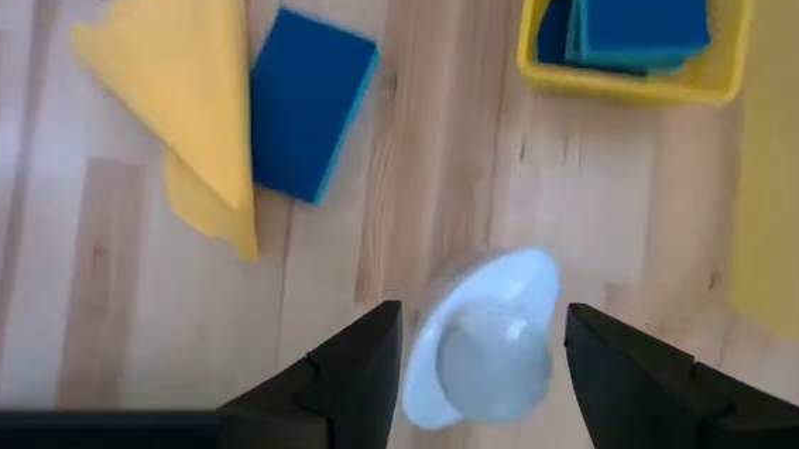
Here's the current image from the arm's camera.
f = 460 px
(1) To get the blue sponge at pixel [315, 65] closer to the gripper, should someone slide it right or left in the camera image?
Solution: right
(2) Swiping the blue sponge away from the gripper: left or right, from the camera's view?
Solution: left
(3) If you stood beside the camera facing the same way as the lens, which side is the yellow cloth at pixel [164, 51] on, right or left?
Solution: left
